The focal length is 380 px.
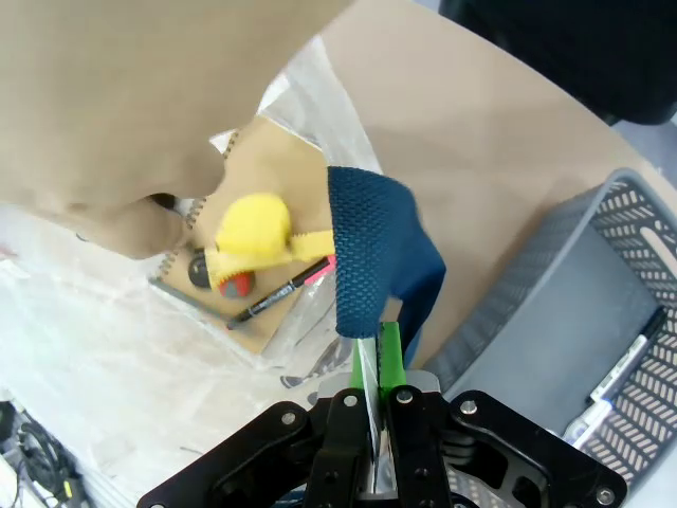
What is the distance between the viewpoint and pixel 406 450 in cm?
8.0

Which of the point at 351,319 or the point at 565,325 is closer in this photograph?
the point at 351,319

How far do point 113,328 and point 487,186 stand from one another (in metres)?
0.44

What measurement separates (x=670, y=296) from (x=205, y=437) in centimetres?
53.4

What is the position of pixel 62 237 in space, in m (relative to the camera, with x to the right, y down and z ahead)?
(-0.353, -0.031, 0.400)

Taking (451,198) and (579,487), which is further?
(451,198)

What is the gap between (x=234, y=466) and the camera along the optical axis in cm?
8.0

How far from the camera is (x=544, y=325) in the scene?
354 millimetres

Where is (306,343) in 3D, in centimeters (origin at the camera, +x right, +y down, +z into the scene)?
(-3.3, 8.0, 37.1)

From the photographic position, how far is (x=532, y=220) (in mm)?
355

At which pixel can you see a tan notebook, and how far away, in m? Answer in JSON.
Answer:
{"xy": [270, 168], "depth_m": 0.375}

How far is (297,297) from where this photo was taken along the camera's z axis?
369 millimetres

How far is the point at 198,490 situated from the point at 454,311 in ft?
1.07

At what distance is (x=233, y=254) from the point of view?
35.0cm

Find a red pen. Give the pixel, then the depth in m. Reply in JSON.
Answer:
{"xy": [287, 290], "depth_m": 0.360}

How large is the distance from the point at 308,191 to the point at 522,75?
0.26 meters

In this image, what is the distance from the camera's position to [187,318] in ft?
1.26

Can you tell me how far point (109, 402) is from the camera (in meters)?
0.40
